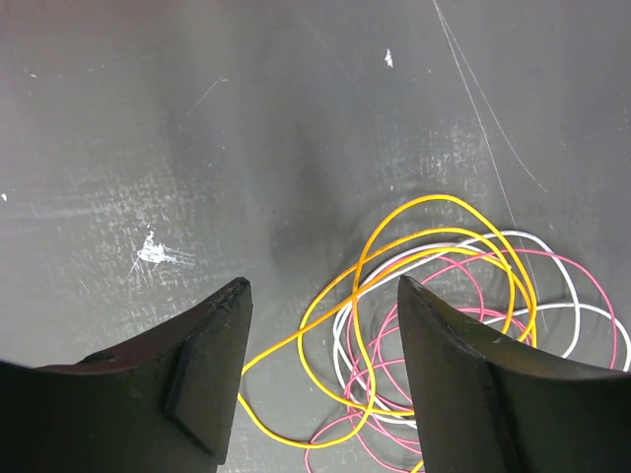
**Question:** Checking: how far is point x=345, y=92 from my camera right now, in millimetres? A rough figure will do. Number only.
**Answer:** 156

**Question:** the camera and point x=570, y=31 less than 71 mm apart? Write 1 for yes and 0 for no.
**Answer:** 0

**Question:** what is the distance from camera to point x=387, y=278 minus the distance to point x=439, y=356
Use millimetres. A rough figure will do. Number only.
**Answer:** 81

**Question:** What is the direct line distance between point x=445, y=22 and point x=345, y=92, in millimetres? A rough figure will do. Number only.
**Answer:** 47

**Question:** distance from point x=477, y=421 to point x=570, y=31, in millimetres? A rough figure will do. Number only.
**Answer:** 161

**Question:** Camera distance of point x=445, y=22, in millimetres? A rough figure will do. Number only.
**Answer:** 150

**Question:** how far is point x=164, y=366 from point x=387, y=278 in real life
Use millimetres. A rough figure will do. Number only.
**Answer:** 119

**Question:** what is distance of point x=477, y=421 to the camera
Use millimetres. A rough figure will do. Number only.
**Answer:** 69

